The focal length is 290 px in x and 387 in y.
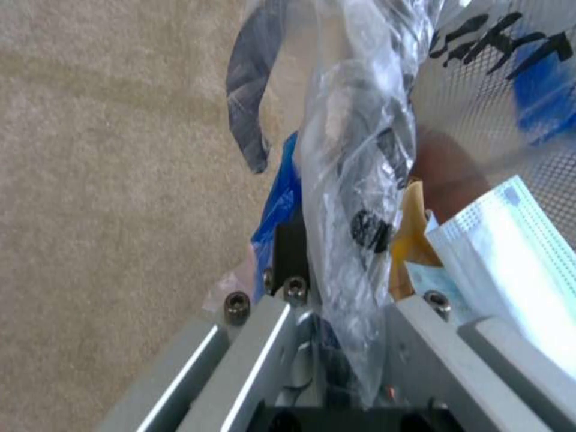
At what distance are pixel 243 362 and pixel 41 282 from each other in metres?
0.415

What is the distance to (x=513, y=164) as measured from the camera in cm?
18.2

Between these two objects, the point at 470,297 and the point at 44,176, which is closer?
the point at 470,297

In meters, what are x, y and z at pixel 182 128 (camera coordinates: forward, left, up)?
(0.509, 0.183, 0.115)

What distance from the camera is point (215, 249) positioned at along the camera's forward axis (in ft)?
1.495

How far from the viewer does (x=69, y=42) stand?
0.486 m

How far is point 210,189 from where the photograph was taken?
1.604 ft

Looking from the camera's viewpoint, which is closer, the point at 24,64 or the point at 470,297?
the point at 470,297

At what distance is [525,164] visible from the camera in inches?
7.03

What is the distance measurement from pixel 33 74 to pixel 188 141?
23.6 centimetres

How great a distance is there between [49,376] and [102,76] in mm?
352

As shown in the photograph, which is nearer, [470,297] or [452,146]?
[470,297]

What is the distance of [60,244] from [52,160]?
10.0 cm

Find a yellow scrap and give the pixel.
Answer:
(411, 239)

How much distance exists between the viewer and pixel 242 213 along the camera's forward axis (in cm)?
49.4

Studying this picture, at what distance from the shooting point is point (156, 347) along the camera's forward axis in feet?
1.250

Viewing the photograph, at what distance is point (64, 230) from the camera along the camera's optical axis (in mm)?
389

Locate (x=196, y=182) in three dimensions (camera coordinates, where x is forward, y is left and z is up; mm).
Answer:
(484, 150, 41)
